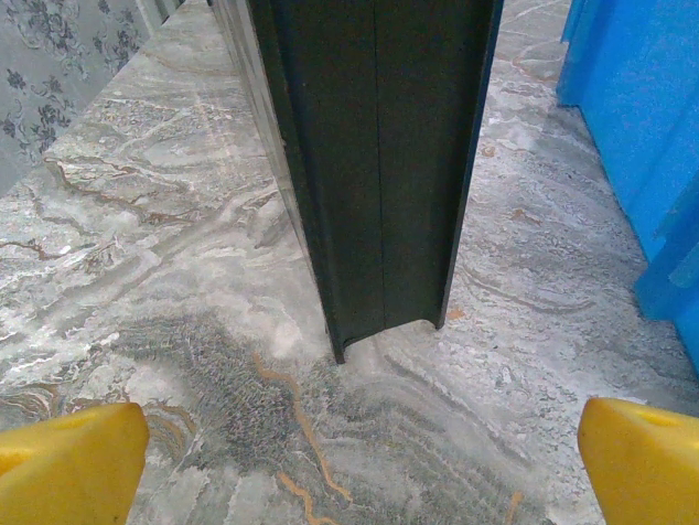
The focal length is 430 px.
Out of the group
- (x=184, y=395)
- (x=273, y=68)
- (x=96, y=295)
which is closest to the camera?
(x=273, y=68)

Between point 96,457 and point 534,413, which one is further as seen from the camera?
point 534,413

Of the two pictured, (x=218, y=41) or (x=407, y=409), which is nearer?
(x=407, y=409)

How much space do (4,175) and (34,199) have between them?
0.085m

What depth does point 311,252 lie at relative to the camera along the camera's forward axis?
110 millimetres

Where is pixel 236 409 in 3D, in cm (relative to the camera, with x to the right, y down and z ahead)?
(-4.0, 5.3, 15.4)

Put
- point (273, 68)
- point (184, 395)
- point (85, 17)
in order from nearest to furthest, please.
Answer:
point (273, 68), point (184, 395), point (85, 17)

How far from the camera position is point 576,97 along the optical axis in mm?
233

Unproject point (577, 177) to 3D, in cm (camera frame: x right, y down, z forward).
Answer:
(11.2, -4.2, 21.0)

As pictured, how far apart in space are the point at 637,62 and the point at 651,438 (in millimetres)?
161

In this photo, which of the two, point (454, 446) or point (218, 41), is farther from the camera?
point (218, 41)

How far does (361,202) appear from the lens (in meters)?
0.106

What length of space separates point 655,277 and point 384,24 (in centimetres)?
13.4

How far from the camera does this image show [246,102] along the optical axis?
273 mm

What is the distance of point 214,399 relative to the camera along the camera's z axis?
157 mm

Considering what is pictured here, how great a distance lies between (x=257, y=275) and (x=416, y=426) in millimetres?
91

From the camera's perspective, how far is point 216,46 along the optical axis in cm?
32.2

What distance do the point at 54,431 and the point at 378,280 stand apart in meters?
0.090

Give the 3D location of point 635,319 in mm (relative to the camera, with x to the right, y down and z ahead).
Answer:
(109, 22, 162)

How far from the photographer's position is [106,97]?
292 mm

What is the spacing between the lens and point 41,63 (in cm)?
31.2

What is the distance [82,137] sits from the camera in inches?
10.45

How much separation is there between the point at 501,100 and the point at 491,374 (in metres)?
0.172
